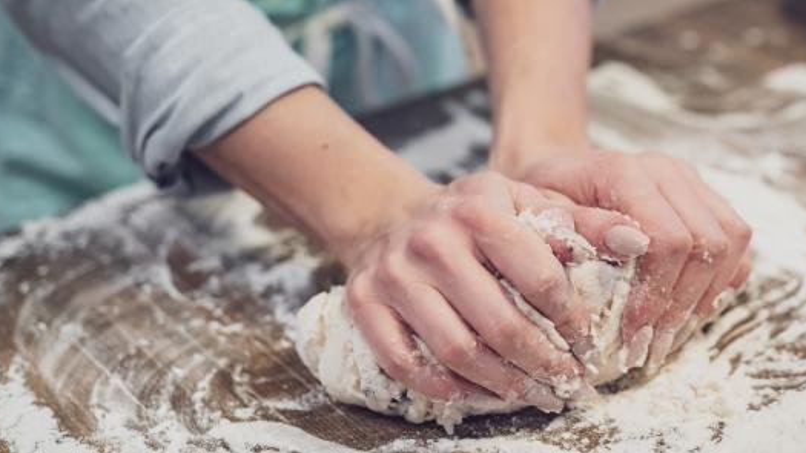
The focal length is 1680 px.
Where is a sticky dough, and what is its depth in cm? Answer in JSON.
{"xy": [395, 398], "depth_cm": 96.3}
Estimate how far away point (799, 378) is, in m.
0.981
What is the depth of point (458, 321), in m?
0.934
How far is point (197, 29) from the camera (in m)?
1.042
